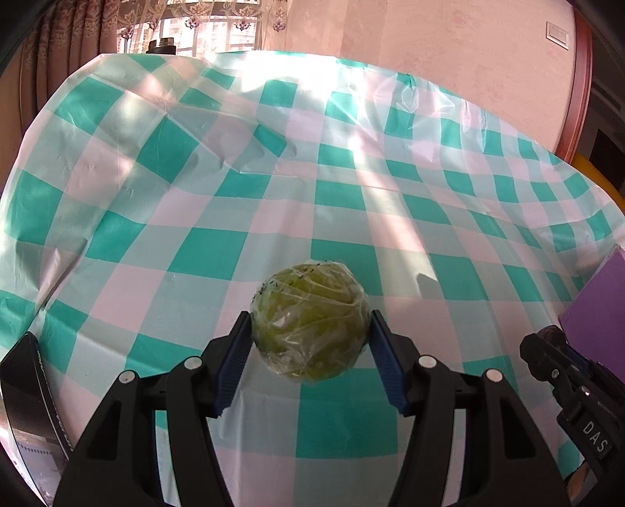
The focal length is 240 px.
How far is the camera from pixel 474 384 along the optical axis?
0.206 ft

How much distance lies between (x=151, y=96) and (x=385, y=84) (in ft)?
1.20

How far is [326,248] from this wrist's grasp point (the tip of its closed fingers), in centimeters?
8.5

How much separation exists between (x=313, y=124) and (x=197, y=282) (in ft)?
1.03

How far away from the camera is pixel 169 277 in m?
0.16

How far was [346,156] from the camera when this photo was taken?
35.5cm

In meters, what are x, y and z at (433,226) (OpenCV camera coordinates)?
(0.139, -0.034, 0.250)

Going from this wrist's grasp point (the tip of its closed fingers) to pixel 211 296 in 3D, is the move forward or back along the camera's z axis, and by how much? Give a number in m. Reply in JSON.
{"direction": "forward", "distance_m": 0.025}

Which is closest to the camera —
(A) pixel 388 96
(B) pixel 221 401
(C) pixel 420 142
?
(B) pixel 221 401

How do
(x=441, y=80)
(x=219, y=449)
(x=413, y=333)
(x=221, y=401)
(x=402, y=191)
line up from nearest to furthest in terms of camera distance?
(x=221, y=401) → (x=219, y=449) → (x=413, y=333) → (x=402, y=191) → (x=441, y=80)

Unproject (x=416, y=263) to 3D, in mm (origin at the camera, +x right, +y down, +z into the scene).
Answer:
(94, 7, 202)

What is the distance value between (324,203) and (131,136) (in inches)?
8.50

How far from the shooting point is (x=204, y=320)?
14.2 centimetres

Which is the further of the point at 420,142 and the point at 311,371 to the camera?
the point at 420,142

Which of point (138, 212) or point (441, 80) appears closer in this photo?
point (138, 212)

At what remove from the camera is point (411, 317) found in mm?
160

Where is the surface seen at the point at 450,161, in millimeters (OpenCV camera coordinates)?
(261, -178, 371)

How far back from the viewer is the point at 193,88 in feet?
0.78

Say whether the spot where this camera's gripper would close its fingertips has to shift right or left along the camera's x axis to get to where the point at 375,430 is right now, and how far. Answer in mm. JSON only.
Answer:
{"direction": "right", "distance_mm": 36}

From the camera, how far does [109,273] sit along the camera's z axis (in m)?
0.15

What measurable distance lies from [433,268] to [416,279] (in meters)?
0.03

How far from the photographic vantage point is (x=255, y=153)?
0.972 feet

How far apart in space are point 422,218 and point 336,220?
0.350ft

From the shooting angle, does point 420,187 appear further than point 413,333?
Yes

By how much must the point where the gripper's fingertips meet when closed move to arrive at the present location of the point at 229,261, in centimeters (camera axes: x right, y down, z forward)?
(-6.4, -3.1, 5.0)

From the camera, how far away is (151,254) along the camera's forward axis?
176 mm

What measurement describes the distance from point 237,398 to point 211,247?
12.4 cm
